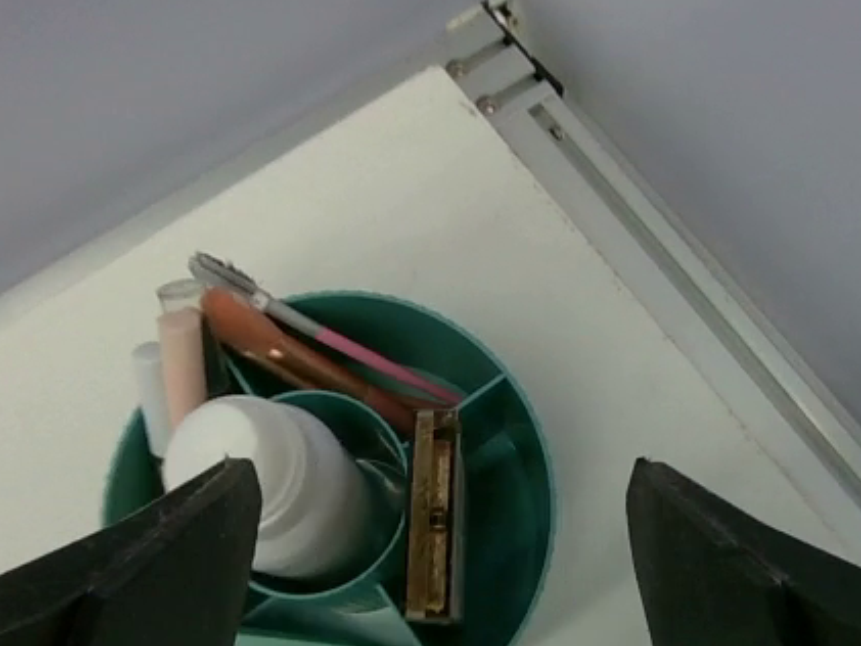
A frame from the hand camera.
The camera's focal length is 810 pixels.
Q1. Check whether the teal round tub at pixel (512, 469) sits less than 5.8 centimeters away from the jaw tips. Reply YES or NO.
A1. NO

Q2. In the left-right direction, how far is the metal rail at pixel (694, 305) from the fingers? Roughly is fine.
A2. 5 inches right.

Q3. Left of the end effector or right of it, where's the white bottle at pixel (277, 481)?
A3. From what I can see, left.

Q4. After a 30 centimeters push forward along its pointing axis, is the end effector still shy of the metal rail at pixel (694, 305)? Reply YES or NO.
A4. NO

